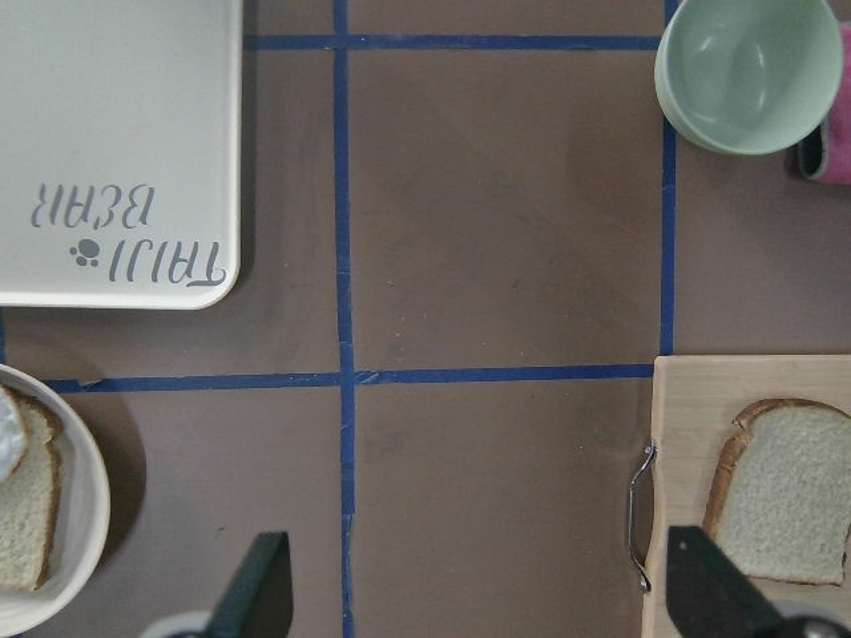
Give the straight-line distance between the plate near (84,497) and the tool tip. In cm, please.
Measured from the fingertips, the plate near (84,497) is 38.8 cm away.
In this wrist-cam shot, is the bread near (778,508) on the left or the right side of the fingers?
To bring the tool in line with the bread near (778,508), nudge it right.
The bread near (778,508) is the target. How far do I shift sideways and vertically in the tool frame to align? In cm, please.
To center the bread near (778,508) on the tool axis, the gripper moves 24.3 cm right and 10.7 cm down.
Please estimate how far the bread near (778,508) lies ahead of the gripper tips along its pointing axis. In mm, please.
Moving straight along its axis, the tool tip reaches the level of the bread near (778,508) after 278 mm.
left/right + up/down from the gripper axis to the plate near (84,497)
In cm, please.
In the gripper frame, pointing the fingers straight at the plate near (84,497) calls for a shift of 25.9 cm left and 9.5 cm down.
